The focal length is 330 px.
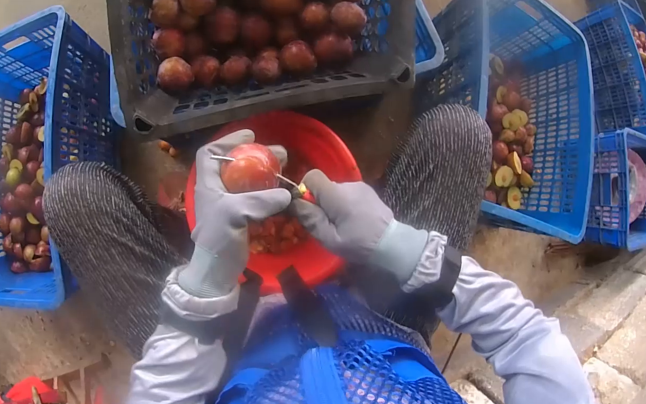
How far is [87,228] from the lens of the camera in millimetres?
260

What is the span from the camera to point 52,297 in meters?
0.38

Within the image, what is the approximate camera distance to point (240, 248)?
0.26 metres

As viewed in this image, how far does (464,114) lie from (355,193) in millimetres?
170

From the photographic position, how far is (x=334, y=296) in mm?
364

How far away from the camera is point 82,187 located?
26.0 centimetres

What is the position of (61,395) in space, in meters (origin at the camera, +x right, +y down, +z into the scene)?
(-0.539, 0.402, 0.416)

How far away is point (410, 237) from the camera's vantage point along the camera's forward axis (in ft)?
1.02

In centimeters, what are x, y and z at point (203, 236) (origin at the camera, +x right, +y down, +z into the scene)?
(-9.8, 2.8, 25.2)

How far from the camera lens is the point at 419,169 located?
36.1 cm

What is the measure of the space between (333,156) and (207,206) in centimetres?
30.4

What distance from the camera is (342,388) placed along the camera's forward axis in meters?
0.17

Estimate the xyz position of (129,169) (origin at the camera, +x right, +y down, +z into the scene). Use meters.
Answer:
(-0.471, -0.086, 0.690)

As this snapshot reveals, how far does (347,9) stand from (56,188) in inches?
17.10

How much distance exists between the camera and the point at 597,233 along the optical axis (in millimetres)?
746

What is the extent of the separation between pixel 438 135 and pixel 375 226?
0.14 metres
